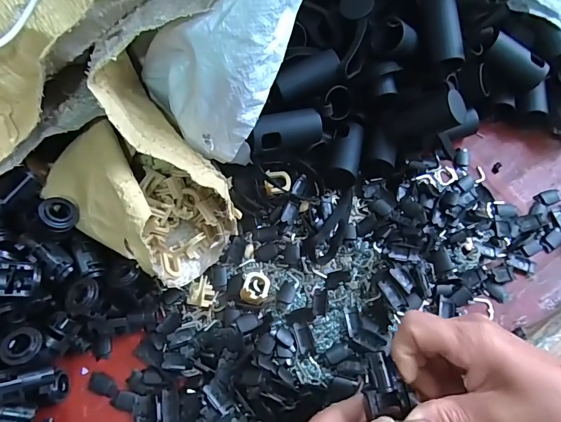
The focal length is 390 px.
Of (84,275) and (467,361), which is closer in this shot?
(467,361)

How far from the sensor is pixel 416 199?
1.184 feet

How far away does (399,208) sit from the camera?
1.183 ft

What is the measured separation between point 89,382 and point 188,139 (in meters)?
0.215

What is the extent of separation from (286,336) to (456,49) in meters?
0.280

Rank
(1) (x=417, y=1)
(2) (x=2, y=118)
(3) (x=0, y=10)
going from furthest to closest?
(1) (x=417, y=1), (2) (x=2, y=118), (3) (x=0, y=10)

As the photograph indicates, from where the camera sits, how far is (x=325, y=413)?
0.240 meters

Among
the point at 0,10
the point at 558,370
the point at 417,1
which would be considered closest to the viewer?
the point at 558,370

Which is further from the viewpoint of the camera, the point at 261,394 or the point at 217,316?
the point at 217,316

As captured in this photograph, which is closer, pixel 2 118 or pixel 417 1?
pixel 2 118

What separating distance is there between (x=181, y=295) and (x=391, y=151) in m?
0.232

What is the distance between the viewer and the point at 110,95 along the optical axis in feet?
0.894

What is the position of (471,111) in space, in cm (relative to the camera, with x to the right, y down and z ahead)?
(18.6, -9.7, 37.7)

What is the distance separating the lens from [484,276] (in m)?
0.335

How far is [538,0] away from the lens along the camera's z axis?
0.351 metres

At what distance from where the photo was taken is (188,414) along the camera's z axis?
0.980 feet

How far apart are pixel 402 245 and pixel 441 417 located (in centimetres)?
14.3

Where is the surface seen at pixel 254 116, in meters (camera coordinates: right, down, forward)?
(-0.020, -0.072, 0.298)

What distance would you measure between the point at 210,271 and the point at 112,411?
5.24 inches

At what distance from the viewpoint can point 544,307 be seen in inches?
13.04

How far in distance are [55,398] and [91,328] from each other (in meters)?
0.055

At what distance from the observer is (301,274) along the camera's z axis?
1.112ft

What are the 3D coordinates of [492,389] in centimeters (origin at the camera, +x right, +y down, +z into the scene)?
(11.6, 9.7, 21.1)
